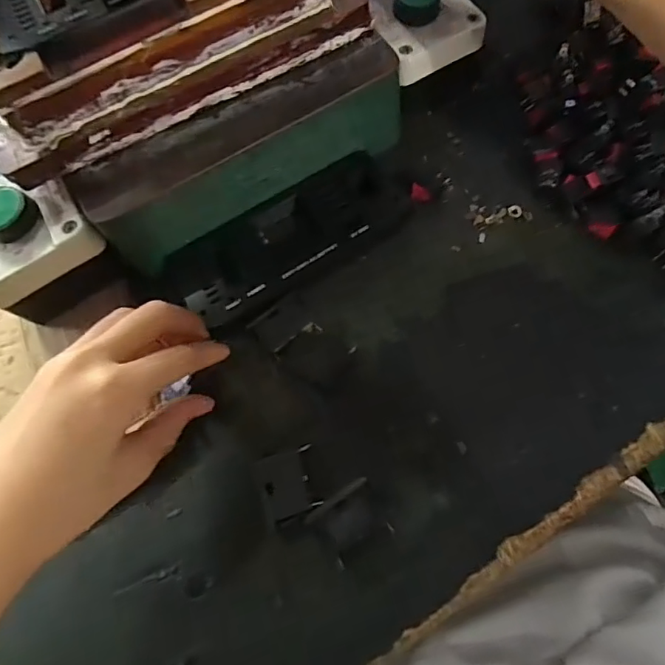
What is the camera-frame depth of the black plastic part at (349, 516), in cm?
25.4
